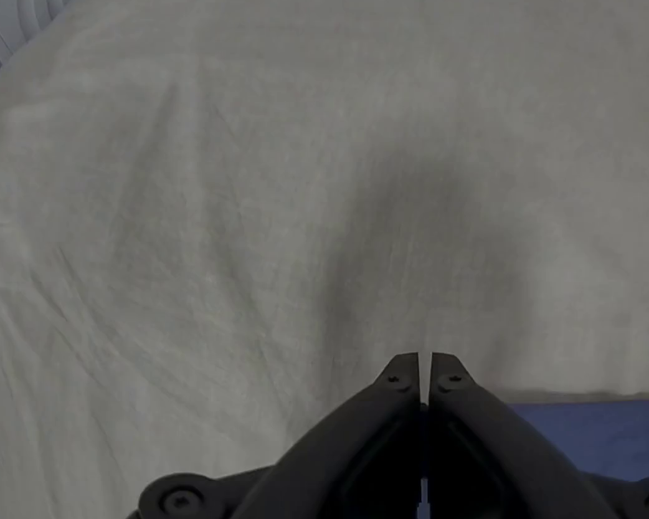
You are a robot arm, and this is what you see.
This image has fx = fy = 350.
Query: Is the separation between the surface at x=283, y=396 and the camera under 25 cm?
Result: Yes.
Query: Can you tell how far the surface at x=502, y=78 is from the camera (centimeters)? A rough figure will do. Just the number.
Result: 17
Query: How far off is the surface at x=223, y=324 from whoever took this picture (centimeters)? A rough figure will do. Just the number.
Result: 16
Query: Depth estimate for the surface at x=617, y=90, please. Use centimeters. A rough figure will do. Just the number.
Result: 15
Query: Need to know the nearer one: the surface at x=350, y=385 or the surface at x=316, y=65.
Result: surface at x=350, y=385
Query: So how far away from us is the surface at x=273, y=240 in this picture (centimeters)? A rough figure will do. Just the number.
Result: 17
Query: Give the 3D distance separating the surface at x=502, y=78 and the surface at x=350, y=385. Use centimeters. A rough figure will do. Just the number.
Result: 19
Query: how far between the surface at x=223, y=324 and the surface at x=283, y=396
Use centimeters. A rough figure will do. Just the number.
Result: 4
